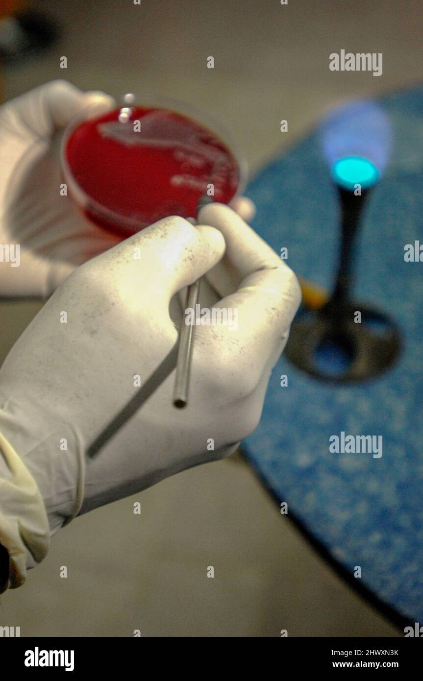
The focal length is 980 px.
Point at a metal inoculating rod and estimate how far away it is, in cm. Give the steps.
Pixel: (187, 337)
Edge pixels: (179, 408), (204, 194)
Apparent size = √((204 − 179)² + (408 − 194)²) = 215 px
Real size ≈ 8.8 cm
Depth = focal length × real size ÷ apparent size = 980 × 8.8 ÷ 215 = 40.1 cm
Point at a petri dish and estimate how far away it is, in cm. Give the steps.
Pixel: (148, 162)
Edge pixels: (62, 167), (244, 158)
Apparent size = √((244 − 62)² + (167 − 158)²) = 182 px
Real size ≈ 9.4 cm
Depth = focal length × real size ÷ apparent size = 980 × 9.4 ÷ 182 = 50.6 cm
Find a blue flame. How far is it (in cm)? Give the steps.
Pixel: (357, 143)
Edge pixels: (353, 188), (360, 101)
Apparent size = √((360 − 353)² + (188 − 101)²) = 87 px
Real size ≈ 5.6 cm
Depth = focal length × real size ÷ apparent size = 980 × 5.6 ÷ 87 = 63.1 cm
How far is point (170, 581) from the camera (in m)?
0.628
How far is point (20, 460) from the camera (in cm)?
43.2
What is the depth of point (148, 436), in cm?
44.5
